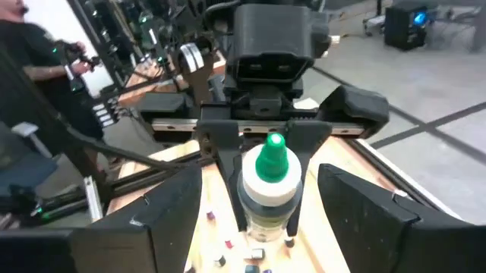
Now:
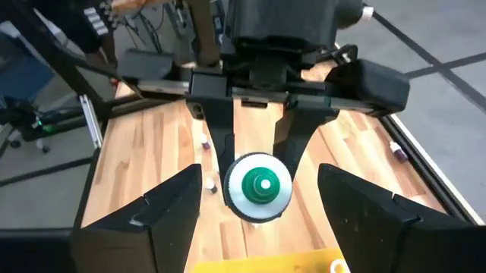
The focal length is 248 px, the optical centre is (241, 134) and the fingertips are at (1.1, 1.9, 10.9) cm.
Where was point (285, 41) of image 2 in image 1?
[276, 57]
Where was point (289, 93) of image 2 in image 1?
[286, 121]
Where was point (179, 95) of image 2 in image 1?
[189, 132]
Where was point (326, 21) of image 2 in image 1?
[306, 37]
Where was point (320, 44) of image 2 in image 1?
[305, 56]
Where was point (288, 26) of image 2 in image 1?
[277, 44]
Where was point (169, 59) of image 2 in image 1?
[181, 96]
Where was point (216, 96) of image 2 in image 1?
[223, 121]
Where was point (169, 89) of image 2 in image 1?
[180, 127]
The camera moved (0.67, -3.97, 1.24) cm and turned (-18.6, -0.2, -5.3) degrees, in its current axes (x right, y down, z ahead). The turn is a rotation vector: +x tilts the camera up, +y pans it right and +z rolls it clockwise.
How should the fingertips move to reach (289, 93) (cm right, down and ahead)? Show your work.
In image 1: (286, 121)
Lens distortion: small
Without the rotation = (286, 121) rotated by (18.6, 0.2, 5.3) degrees = (295, 41)
Parallax in y = 41 − 93 = -52 px
Pixels from centre = 41 − 134 = -93 px
Depth = (focal length × move down − pixels from centre × move ahead) / parallax = (248 × (-3.97) − (-93) × 1.24) / (-52) = (-984.56 − (-115.32)) / (-52) = -869.24 / (-52) = 16.7 cm
Right of the camera = (x − centre x) × depth / focal length = (289 − 241) × 16.7 / 248 = 3.2 cm
Down from the camera = (y − centre y) × depth / focal length = (93 − 134) × 16.7 / 248 = -2.8 cm
Offset = (right, down, depth) − fingertips = (3.2, -2.8, 16.7) − (1.1, 1.9, 10.9) = (2.1, -4.7, 5.8) cm
Would closing now pinch that exact spot? no
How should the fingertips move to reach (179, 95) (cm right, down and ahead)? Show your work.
In image 1: (189, 132)
Lens distortion: small
Without the rotation = (189, 132) rotated by (18.6, 0.2, 5.3) degrees = (191, 43)
Parallax in y = 43 − 95 = -52 px
Pixels from centre = 43 − 134 = -91 px
Depth = (focal length × move down − pixels from centre × move ahead) / parallax = (248 × (-3.97) − (-91) × 1.24) / (-52) = (-984.56 − (-112.84)) / (-52) = -871.72 / (-52) = 16.8 cm
Right of the camera = (x − centre x) × depth / focal length = (179 − 241) × 16.8 / 248 = -4.2 cm
Down from the camera = (y − centre y) × depth / focal length = (95 − 134) × 16.8 / 248 = -2.6 cm
Offset = (right, down, depth) − fingertips = (-4.2, -2.6, 16.8) − (1.1, 1.9, 10.9) = (-5.3, -4.5, 5.9) cm
Would closing now pinch that exact spot? no
